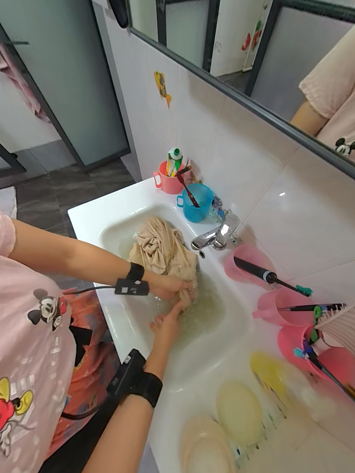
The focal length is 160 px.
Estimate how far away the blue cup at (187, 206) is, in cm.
56.0
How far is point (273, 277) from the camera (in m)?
0.35
